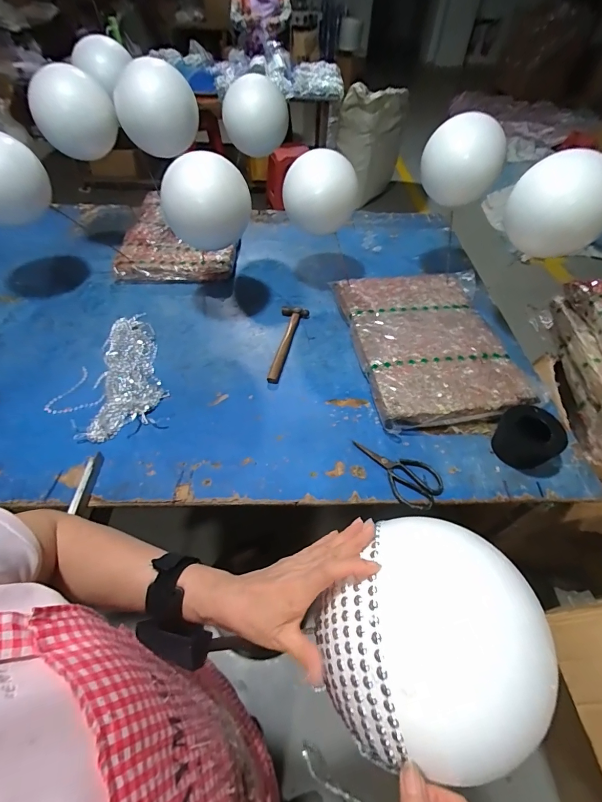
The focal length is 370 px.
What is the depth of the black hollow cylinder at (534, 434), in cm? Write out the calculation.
Edge pixels: (491, 440), (567, 440)
Physical size: about 15.6 cm
Size in pixels = 567 - 491 = 76 px
Depth = focal length * physical size / size in pixels = 370 * 15.6 / 76 = 75.9 cm
